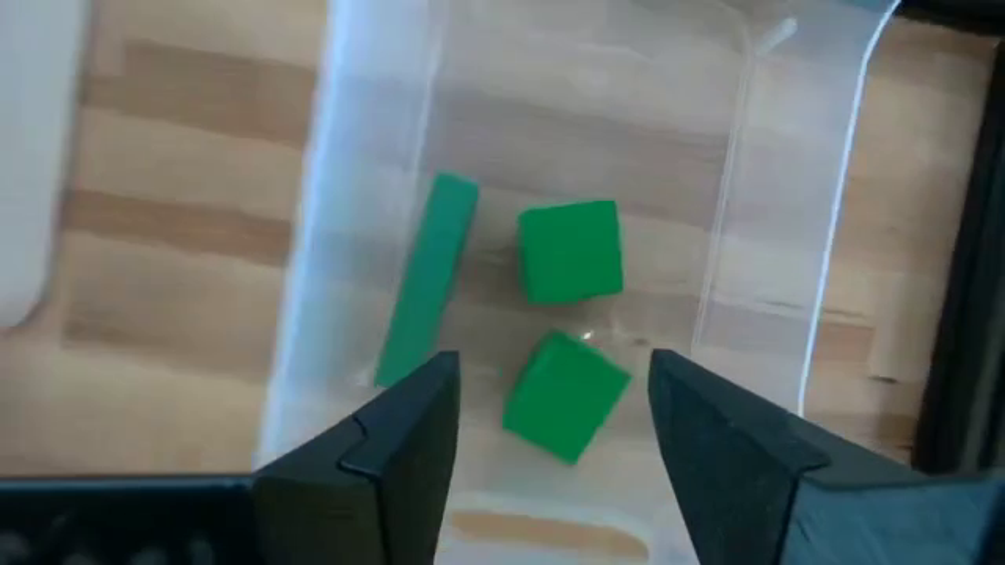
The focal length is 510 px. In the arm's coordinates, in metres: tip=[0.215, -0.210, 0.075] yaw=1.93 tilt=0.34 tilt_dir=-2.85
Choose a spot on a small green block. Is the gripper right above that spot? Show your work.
Small green block: at (570, 234)
Where the gripper would land: (535, 327)
Error right in the image: about 0.008 m
Error up in the image: about 0.033 m
Image right, in the arm's axes = (cos(yaw), sin(yaw)) = (cos(1.93), sin(1.93)) = (-0.352, 0.936)
Image up, in the arm's axes = (-sin(yaw), cos(yaw)) = (-0.936, -0.352)
Move = error right * image right + error up * image up = 0.008 * (-0.352, 0.936) + 0.033 * (-0.936, -0.352) = (-0.034, -0.004) m
Target = tip + move = (0.215, -0.210) + (-0.034, -0.004) = (0.181, -0.214) m
Length of the move = sqrt((-0.034)^2 + (-0.004)^2) = 0.034 m
Lined up (within 0.02 m)? 0.034 >= 0.02, so no
